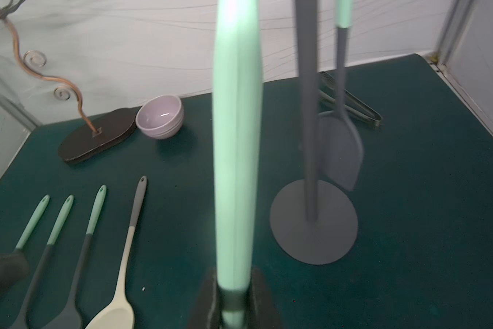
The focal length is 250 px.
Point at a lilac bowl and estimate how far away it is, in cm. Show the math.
Location: (159, 116)
Edge pixels: (135, 122), (183, 113)
Size in pixels = sqrt((183 - 135)^2 + (122 - 113)^2) = 49 px
Real size: about 12.2 cm
Distance = focal length * real size / size in pixels = 250 * 12.2 / 49 = 62.2 cm
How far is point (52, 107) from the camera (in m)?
0.752
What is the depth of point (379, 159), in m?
0.456
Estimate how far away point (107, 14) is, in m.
0.559
